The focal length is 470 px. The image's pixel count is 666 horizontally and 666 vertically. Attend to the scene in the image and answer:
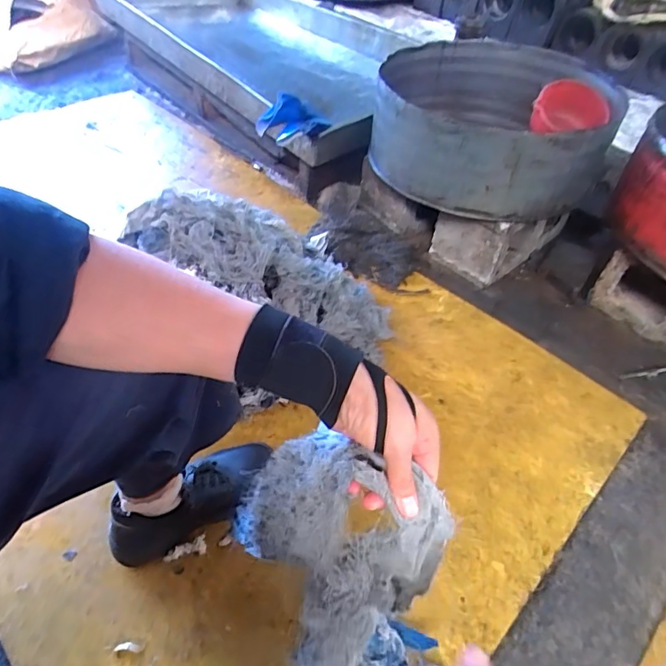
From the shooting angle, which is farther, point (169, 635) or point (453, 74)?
point (453, 74)

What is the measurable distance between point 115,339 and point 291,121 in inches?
41.45

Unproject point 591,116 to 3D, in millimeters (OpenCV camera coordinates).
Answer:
(603, -505, 1093)

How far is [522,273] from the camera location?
1.173 meters

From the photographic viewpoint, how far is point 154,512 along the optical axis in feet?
2.112

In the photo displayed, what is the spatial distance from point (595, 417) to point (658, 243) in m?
0.350

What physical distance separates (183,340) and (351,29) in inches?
72.23

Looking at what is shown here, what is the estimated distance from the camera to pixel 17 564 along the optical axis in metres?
0.683

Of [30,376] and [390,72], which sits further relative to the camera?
[390,72]

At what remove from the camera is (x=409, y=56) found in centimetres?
124.0

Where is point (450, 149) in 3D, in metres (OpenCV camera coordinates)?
(0.238, -0.372, 0.951)

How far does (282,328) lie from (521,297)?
3.080ft

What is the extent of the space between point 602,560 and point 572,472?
5.69 inches

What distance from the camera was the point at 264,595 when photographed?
666mm

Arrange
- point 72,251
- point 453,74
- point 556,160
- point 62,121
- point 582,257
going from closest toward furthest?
point 72,251, point 556,160, point 582,257, point 453,74, point 62,121

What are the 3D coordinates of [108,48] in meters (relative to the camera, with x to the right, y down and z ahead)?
(-1.010, -1.284, 2.133)

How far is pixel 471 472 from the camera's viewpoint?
2.658 feet

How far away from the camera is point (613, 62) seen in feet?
6.875

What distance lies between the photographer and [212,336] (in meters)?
0.329

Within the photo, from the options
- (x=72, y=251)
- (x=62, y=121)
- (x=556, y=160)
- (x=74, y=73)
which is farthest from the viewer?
(x=74, y=73)

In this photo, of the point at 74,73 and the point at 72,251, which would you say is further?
the point at 74,73

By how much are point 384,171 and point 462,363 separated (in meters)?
0.489

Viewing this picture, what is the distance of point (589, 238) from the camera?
1.226 m
